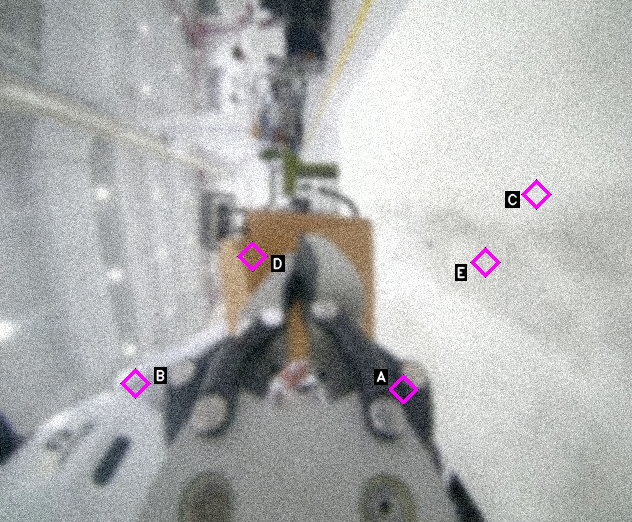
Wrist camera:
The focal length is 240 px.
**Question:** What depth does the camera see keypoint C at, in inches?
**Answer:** 6.5 inches

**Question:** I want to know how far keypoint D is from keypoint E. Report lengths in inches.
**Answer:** 8.5 inches

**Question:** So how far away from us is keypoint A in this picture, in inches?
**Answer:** 2.5 inches

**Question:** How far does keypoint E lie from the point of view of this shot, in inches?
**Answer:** 8.6 inches

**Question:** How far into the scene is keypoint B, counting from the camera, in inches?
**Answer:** 18.4 inches

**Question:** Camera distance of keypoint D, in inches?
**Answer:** 5.2 inches

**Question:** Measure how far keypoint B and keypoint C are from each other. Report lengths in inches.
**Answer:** 28.0 inches

